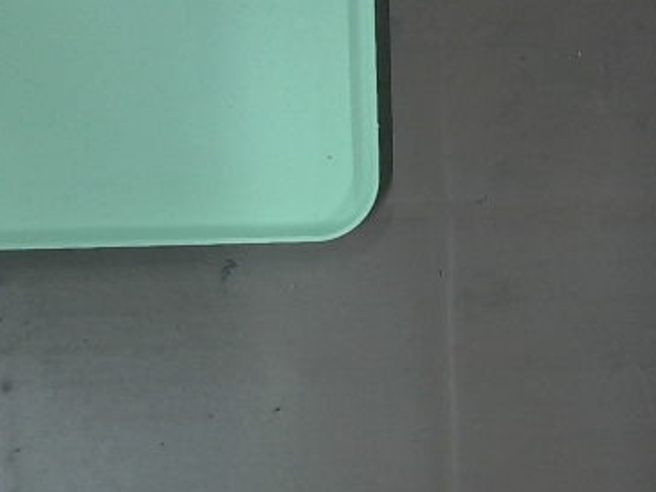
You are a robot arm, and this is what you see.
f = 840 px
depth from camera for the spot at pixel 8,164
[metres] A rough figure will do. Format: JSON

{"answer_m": 0.47}

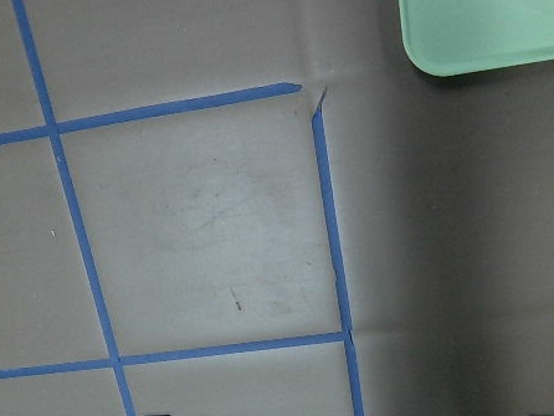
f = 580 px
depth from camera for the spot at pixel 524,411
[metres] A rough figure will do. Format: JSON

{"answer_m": 0.55}

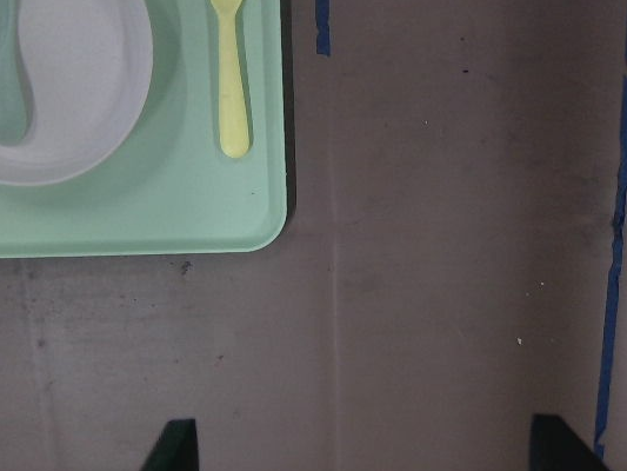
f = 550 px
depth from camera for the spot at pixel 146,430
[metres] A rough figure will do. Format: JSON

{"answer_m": 0.47}

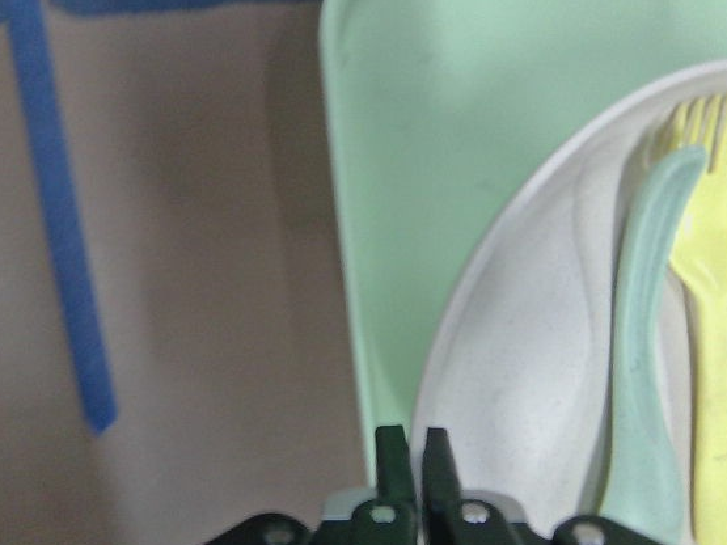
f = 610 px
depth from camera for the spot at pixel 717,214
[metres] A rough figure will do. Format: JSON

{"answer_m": 0.23}

